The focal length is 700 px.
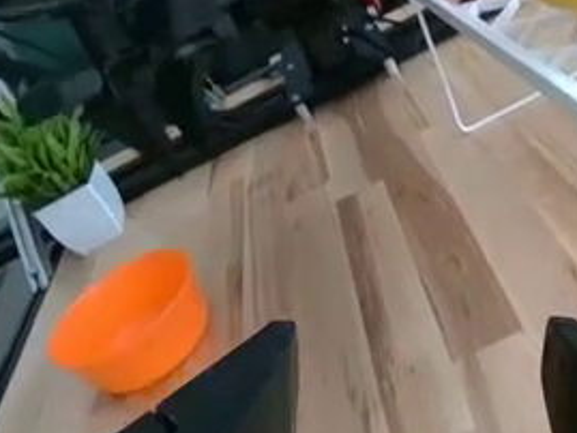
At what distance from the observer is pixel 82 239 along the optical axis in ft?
2.486

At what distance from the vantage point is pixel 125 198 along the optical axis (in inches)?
32.54

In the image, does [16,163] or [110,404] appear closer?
[110,404]

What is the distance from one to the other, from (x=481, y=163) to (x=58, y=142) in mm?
420

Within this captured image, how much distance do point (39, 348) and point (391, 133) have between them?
1.213 feet

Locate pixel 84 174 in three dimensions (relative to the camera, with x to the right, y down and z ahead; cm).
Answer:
(-20.5, -4.2, 73.8)

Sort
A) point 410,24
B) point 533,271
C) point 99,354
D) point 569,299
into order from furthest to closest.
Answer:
point 410,24 > point 99,354 > point 533,271 > point 569,299

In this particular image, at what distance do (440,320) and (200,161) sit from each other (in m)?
0.471

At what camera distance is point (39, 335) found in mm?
663

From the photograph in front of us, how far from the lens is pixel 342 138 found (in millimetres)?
681

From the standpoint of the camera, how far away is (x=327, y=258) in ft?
1.723

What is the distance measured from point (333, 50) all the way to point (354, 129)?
0.128m

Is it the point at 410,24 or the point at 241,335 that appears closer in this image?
the point at 241,335

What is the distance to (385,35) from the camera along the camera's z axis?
78.7 cm

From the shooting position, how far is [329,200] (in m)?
0.594

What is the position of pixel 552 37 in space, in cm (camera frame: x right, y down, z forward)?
(11.9, -8.1, 30.4)

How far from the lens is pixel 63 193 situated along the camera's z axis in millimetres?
734

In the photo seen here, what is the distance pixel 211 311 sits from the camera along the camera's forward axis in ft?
1.794

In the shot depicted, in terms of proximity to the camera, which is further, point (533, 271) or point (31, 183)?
point (31, 183)

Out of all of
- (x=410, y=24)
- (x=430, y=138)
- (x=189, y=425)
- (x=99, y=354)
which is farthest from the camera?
(x=410, y=24)

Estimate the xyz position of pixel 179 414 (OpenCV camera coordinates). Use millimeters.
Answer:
(-11, 21, 74)

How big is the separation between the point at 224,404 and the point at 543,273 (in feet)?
1.165

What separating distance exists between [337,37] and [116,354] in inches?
17.29
